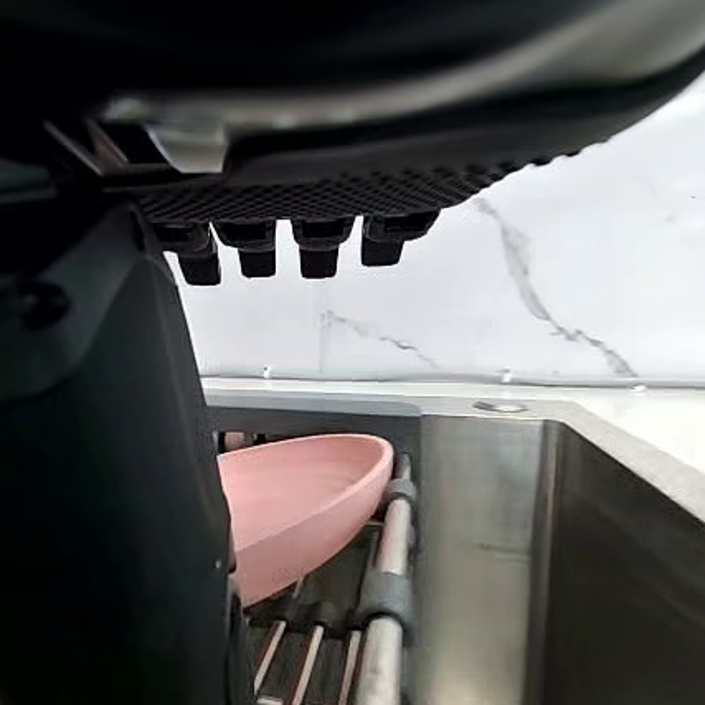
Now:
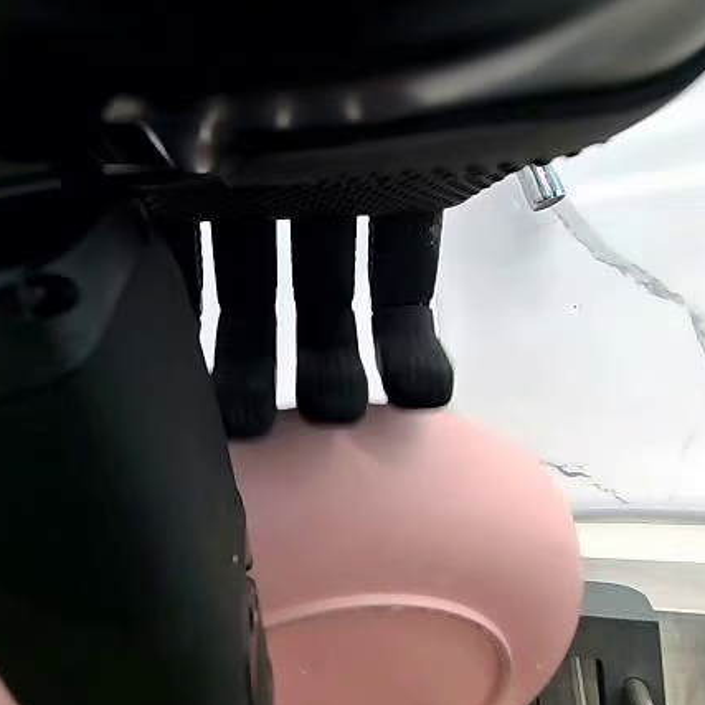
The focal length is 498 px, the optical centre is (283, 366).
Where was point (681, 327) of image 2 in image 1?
[493, 239]
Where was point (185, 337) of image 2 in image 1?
on the gripper
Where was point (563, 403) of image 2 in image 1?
[405, 292]
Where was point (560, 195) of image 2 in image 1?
hidden
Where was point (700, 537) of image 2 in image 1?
[483, 393]
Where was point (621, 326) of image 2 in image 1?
[454, 233]
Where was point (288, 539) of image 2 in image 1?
hidden
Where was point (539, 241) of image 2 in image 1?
hidden
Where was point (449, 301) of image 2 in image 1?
hidden
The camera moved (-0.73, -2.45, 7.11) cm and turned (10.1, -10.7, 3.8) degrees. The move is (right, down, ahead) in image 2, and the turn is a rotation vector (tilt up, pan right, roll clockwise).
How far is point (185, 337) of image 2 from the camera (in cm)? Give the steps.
In image 1: it moves with the camera, so can't triangulate
Depth by eye ≈ 6.2 cm
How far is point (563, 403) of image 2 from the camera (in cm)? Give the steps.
In image 1: (405, 292)
Lens distortion: small
With the camera's turn undone = (405, 292) rotated by (-10.1, 10.7, -3.8) degrees = (505, 367)
Parallax in x = 505 - 563 = -58 px
Pixels from centre = 505 - 283 = 222 px
Depth = (focal length * move right - pixels from centre * move ahead) / parallax = (498 * (-0.73) - 222 * 7.11) / (-58) = (-363.54 - 1578.42) / (-58) = -1941.96 / (-58) = 33.5 cm
